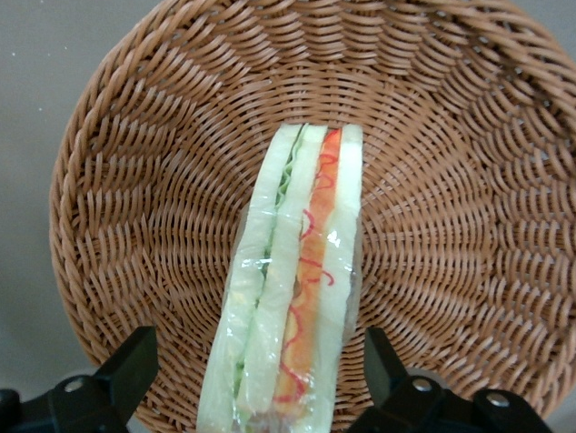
Q: Point to a sandwich.
A: (292,288)
